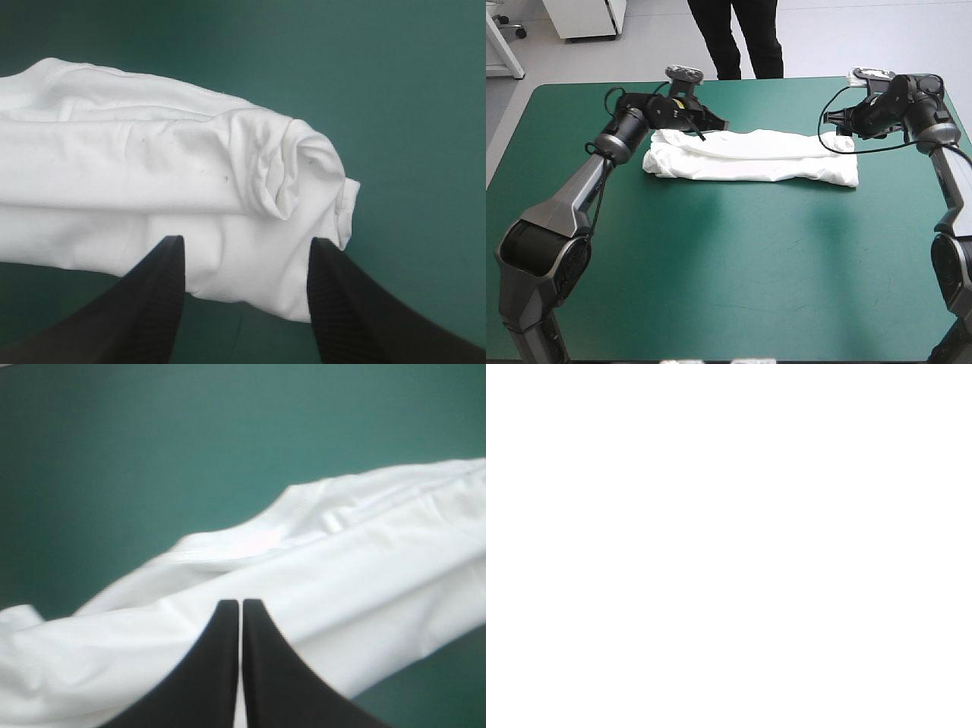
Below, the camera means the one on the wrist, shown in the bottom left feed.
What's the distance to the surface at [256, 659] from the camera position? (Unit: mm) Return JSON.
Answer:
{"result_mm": 81}
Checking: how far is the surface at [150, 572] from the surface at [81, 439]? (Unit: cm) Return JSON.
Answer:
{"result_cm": 13.4}
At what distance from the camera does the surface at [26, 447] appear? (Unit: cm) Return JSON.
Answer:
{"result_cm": 30.7}
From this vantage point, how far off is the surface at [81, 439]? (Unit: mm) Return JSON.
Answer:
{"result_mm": 316}
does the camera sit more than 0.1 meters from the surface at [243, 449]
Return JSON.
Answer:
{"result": true}
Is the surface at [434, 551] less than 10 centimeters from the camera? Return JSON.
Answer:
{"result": false}
